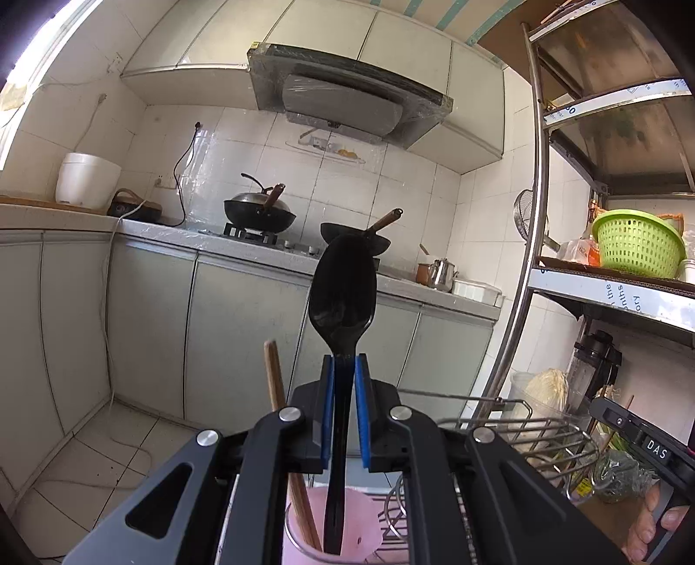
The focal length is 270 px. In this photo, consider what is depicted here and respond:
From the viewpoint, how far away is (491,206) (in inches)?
45.35

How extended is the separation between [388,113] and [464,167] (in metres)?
0.591

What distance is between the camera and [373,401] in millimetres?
94

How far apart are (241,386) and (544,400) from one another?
893 millimetres

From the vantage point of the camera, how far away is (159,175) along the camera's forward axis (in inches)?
44.48

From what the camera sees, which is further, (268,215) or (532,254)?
(268,215)

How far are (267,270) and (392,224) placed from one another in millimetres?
856

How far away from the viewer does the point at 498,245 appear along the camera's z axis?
1073 mm

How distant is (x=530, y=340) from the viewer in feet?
2.612

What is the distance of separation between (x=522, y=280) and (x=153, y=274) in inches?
41.40

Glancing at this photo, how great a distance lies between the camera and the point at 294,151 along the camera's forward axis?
4.178 feet

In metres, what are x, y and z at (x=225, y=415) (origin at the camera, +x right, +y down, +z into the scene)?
(-0.453, 0.450, 0.864)

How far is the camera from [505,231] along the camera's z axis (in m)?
1.035

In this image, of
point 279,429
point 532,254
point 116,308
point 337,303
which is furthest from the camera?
point 116,308

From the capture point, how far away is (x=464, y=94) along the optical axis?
0.971m

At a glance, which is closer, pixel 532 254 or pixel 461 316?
pixel 532 254

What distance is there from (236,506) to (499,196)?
55.58 inches

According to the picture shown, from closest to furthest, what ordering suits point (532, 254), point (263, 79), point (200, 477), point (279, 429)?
point (200, 477) → point (279, 429) → point (532, 254) → point (263, 79)

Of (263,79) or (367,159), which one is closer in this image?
(263,79)

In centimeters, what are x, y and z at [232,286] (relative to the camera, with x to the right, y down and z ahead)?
(-36.0, -2.8, 79.8)

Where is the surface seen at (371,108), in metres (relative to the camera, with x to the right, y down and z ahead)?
(0.123, -0.888, 1.044)

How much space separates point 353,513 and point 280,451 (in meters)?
0.121

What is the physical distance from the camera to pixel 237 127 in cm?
118.3
